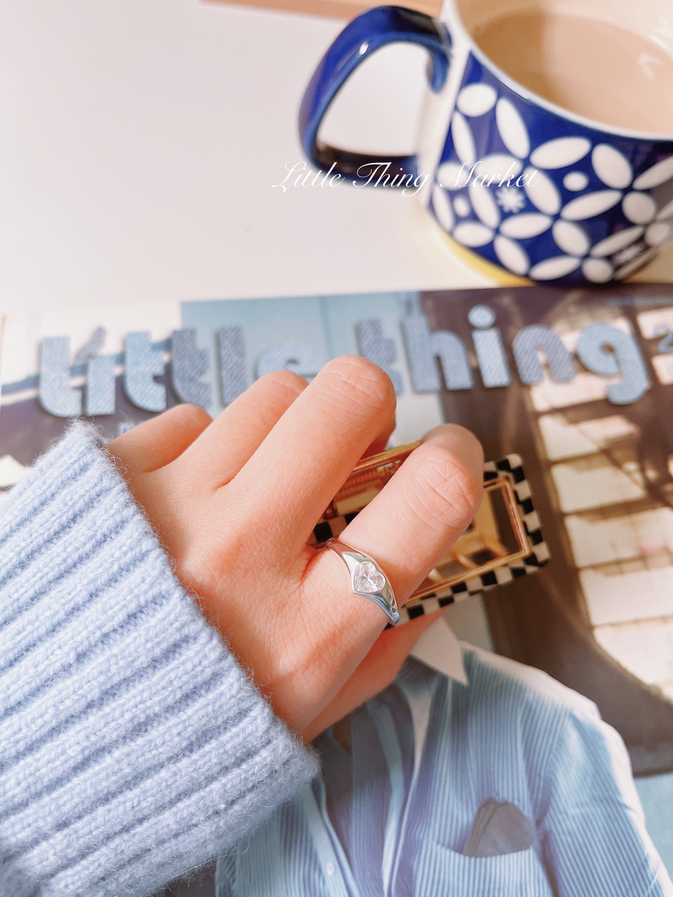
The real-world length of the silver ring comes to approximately 2 centimeters.
